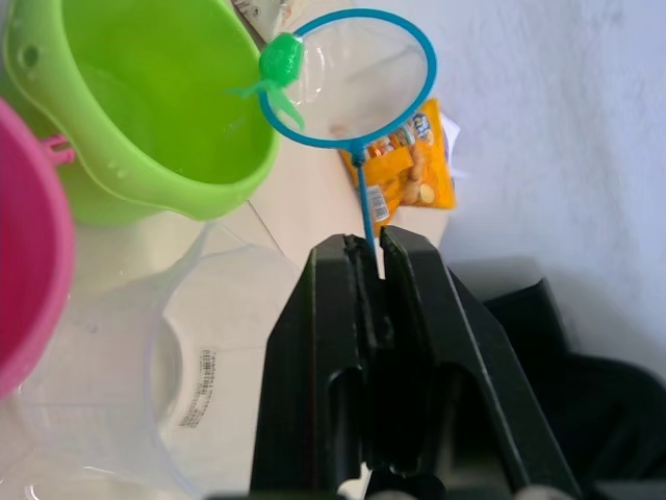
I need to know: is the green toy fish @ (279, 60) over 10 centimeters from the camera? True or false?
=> true
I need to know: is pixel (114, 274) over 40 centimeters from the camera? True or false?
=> false
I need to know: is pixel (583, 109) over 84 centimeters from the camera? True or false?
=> false
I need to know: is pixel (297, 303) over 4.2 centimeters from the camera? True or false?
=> true
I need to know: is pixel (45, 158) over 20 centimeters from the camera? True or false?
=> false
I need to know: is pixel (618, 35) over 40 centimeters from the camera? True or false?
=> true
